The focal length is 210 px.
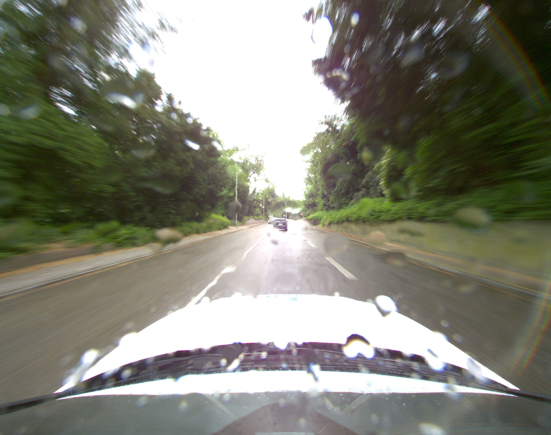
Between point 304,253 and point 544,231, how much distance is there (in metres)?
6.87

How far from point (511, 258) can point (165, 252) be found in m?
12.9

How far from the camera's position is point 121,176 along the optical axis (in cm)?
1078

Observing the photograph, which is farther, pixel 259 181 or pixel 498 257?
pixel 259 181

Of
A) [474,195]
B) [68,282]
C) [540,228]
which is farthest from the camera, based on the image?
[474,195]

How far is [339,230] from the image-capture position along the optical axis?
881 inches

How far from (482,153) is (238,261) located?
8239mm

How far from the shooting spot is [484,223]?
6139mm

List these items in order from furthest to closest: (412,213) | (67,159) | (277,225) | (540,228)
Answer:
(277,225) → (412,213) → (67,159) → (540,228)

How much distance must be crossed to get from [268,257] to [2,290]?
6959mm

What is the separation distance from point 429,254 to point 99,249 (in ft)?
46.1

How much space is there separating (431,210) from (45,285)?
12614mm

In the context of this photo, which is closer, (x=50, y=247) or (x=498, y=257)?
(x=498, y=257)

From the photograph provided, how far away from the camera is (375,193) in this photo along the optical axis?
55.1 ft

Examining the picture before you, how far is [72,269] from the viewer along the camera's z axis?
6.61 metres

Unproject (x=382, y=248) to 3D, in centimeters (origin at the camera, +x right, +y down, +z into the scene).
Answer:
(509, 158, 1013)

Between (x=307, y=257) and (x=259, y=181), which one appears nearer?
(x=307, y=257)

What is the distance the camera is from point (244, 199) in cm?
4215

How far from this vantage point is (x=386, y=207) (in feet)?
39.7

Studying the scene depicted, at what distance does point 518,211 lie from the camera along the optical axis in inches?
207

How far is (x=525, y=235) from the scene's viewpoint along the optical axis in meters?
5.24

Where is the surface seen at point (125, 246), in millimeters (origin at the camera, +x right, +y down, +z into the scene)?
(-8170, 1584, 10953)

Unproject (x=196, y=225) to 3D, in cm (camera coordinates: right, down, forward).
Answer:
(-807, 83, 1998)
